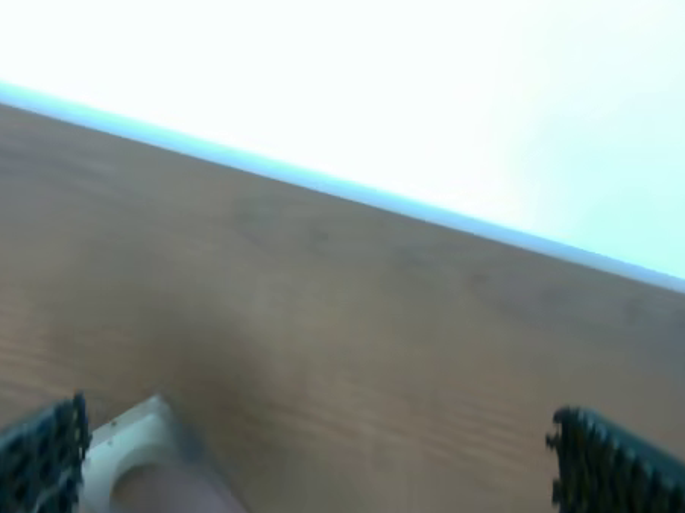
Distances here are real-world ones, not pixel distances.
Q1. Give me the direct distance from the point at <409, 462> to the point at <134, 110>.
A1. 481 millimeters

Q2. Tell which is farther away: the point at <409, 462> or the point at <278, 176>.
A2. the point at <278, 176>

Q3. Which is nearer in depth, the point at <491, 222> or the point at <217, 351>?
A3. the point at <217, 351>

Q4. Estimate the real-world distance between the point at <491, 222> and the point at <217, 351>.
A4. 427 millimeters

